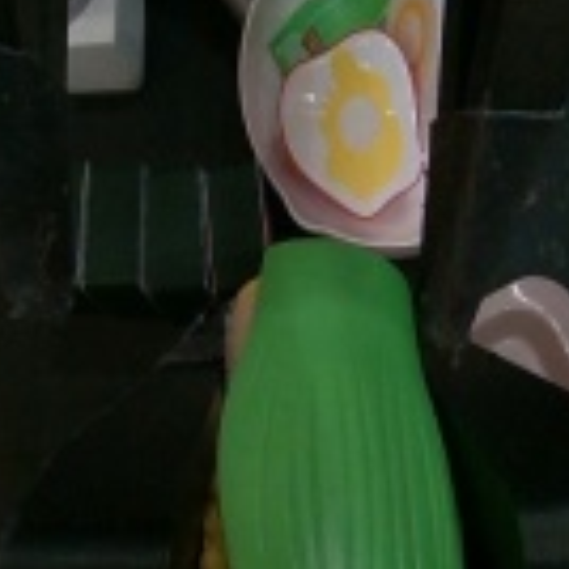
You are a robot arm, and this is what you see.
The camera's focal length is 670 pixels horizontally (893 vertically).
Find the depth of the spot at (95, 380).
A: 15 centimetres
B: 28 centimetres
C: 49 centimetres
Answer:
B
Find the depth of the spot at (104, 214).
A: 25 centimetres
B: 37 centimetres
Answer:
A
Find the depth of the spot at (337, 6).
A: 28 centimetres
B: 50 centimetres
Answer:
A
